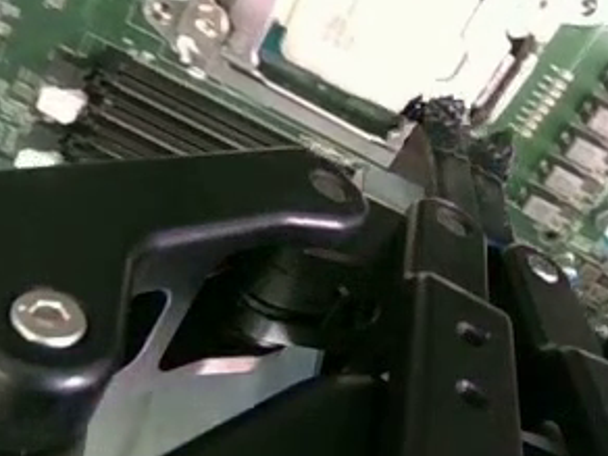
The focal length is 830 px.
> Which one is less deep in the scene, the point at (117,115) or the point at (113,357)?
the point at (113,357)
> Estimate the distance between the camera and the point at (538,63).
212 millimeters
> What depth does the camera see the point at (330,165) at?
118 millimeters
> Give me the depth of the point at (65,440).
76 millimeters
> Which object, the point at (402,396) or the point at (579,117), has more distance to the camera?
the point at (579,117)
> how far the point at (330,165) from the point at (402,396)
46 millimeters
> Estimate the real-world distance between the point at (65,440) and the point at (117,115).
164 millimeters
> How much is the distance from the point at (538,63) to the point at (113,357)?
168 millimeters
